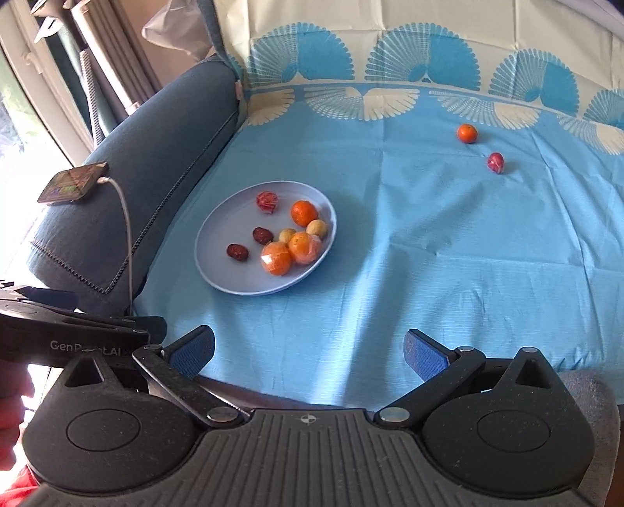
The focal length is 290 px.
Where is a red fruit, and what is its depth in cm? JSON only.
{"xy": [495, 162], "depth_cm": 38.0}
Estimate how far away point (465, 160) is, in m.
0.42
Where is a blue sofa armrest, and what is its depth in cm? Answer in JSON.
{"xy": [148, 175], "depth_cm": 41.4}
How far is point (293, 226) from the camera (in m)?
0.40
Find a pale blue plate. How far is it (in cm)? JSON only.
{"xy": [218, 273], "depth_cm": 37.3}
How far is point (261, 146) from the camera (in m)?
0.55
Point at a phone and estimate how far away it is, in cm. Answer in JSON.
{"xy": [74, 183], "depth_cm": 33.4}
